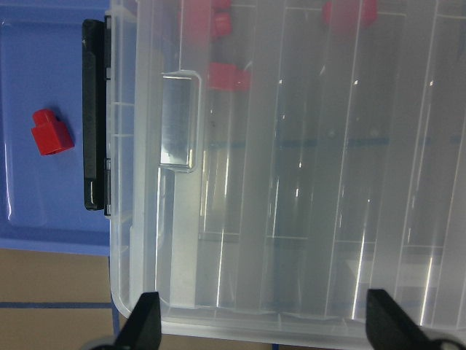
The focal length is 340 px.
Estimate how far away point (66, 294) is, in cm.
49.9
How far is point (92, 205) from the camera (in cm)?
31.8
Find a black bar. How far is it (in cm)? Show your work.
Position in the image: (93, 117)
Opposite edges: (94, 20), (94, 209)
Span in the image = 209 - 20 = 189 px
Actual span ≈ 17.0 cm
Depth = focal length · actual span / span in the image = 340 · 17.0 / 189 = 30.6 cm
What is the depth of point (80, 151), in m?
0.464
